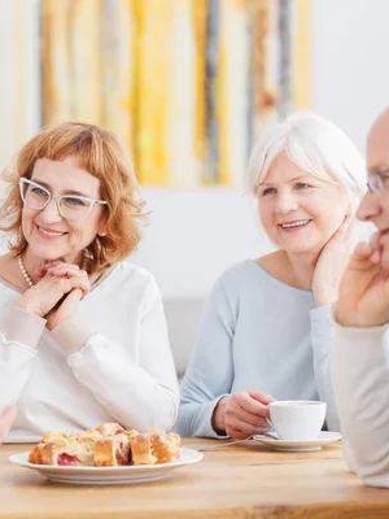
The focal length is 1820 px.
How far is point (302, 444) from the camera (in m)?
2.732
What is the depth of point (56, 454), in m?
2.490
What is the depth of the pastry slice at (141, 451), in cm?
248.3
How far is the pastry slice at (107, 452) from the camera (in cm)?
247.7
